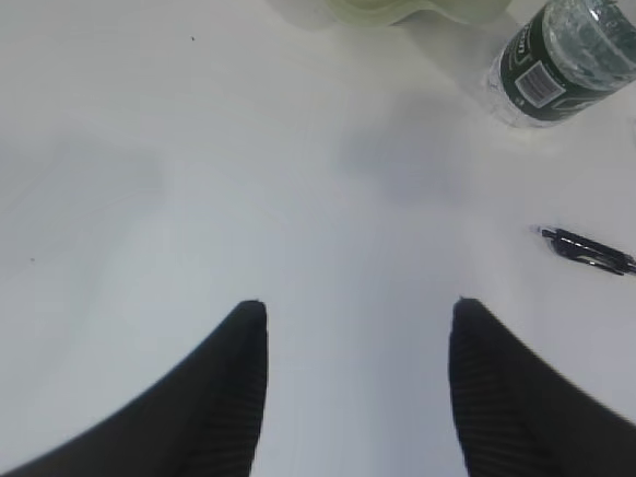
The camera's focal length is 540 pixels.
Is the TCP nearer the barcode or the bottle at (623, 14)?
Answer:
the bottle
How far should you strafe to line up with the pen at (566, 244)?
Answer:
right 132 millimetres
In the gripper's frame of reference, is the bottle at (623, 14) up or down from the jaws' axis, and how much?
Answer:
up 62 millimetres
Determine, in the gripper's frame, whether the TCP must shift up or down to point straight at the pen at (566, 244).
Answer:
down
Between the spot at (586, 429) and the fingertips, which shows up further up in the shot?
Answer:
the fingertips
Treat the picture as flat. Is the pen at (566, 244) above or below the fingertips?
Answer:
above
